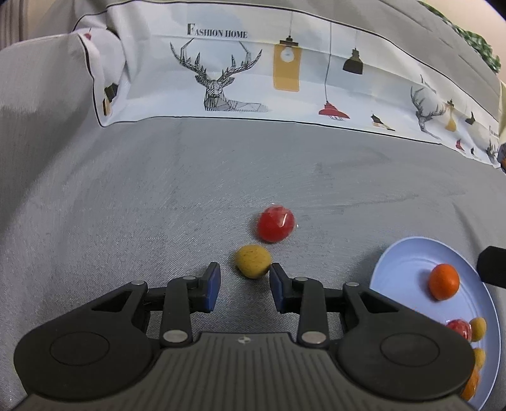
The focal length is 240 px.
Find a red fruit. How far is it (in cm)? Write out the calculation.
Pixel: (274, 223)
Edges: (266, 242), (284, 207)
Apparent size = √((284 - 266)² + (242 - 207)²) = 39 px
Real size ≈ 3.4 cm
Depth = focal length · real size / apparent size = 240 · 3.4 / 39 = 20.9 cm
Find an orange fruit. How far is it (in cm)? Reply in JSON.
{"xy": [443, 281], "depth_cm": 15.8}
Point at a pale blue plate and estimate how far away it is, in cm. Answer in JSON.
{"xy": [407, 255], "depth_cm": 19.1}
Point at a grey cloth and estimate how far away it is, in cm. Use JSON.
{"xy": [157, 196], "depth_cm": 22.4}
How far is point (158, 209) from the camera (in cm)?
21.1
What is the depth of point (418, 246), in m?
0.192
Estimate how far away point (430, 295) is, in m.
0.170
